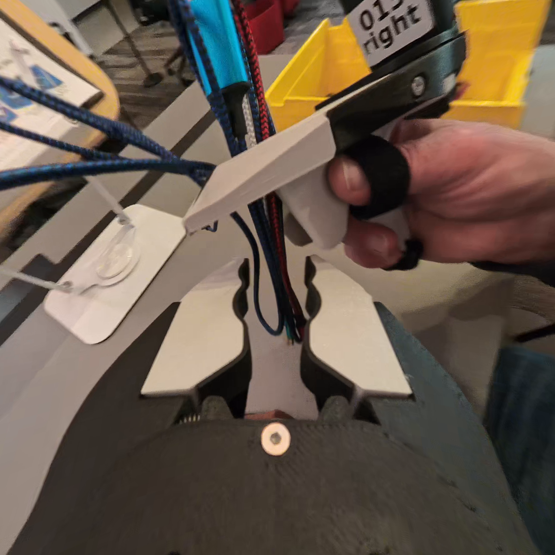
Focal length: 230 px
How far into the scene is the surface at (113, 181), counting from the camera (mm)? Roughly 499 millimetres
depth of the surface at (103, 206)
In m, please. Roughly 0.467 metres
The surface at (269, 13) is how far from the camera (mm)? Roughly 1990 millimetres
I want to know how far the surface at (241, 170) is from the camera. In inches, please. Roughly 3.4 inches
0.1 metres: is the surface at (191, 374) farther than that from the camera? No
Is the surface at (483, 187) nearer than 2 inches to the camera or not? No
